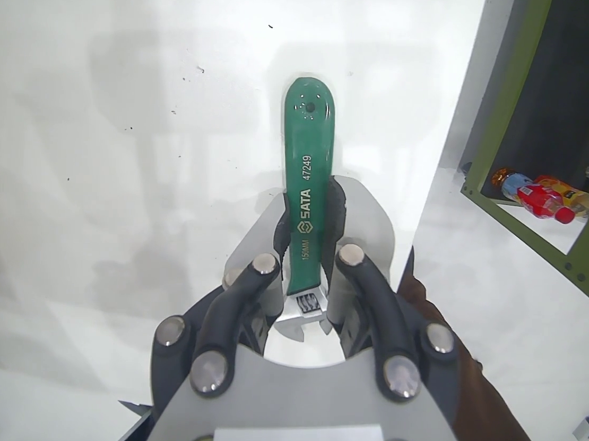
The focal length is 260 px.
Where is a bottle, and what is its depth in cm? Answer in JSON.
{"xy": [539, 200], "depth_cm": 51.2}
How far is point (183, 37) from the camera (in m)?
0.10
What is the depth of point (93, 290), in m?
0.16
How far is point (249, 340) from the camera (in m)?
0.07
